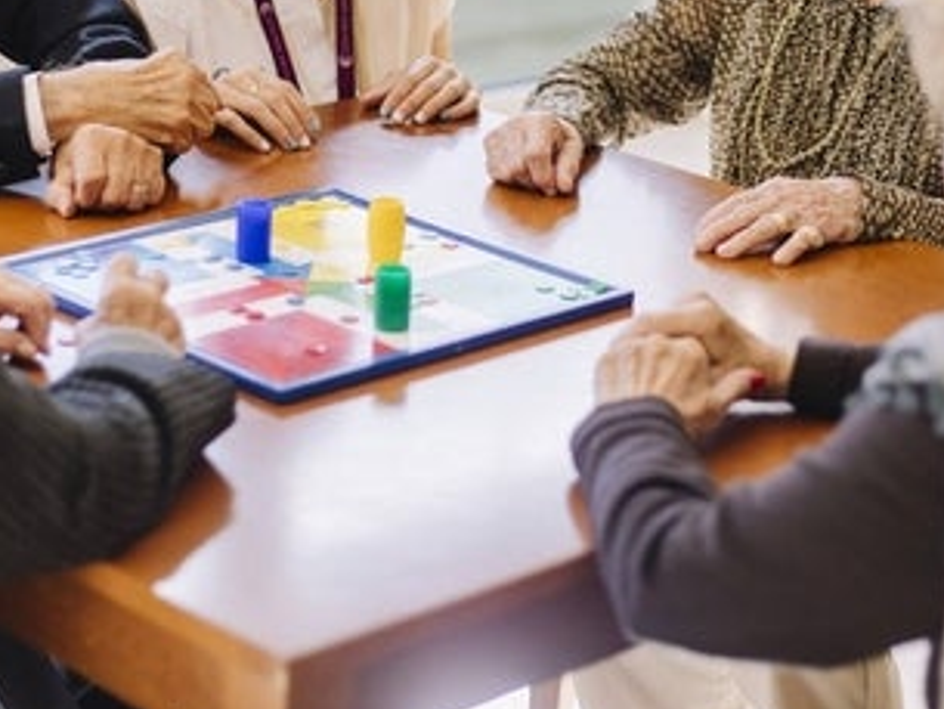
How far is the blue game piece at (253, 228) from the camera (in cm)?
221.3
